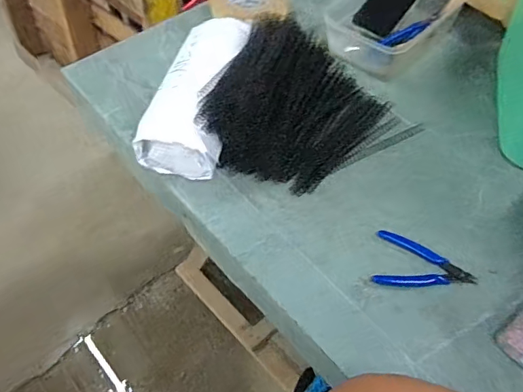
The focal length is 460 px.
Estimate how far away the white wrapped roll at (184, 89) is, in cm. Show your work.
Opposite edges: (208, 19), (169, 175)
True span ≈ 22.4 cm
Span in pixels = √((208 − 169)² + (175 − 19)²) = 161 px
Distance = focal length × true span / span in pixels = 460 × 22.4 / 161 = 64.0 cm
